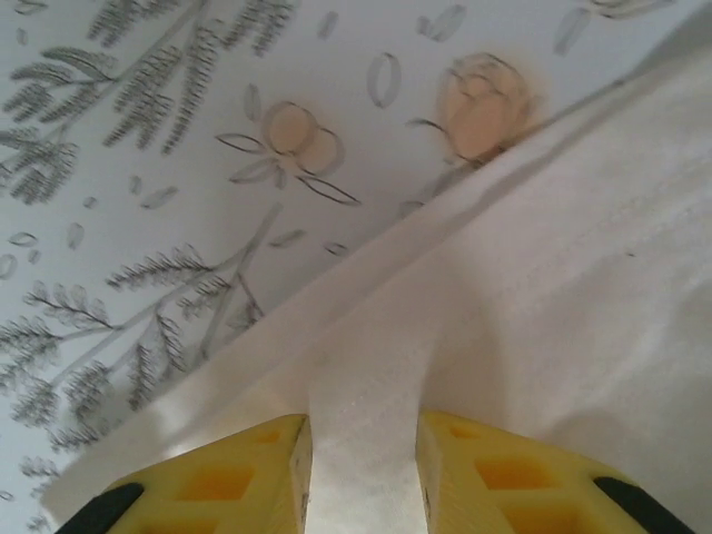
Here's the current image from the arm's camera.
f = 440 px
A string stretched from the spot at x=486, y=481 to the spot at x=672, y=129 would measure 7.0cm.
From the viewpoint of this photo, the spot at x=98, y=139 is 9.6cm away.
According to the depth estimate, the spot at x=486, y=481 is 7.1cm from the camera.
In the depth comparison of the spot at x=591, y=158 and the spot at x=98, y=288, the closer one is the spot at x=591, y=158.
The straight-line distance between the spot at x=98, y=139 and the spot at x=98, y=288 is 3.4cm.
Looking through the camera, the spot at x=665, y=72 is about 7.6cm away.
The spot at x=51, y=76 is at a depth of 9.6cm.
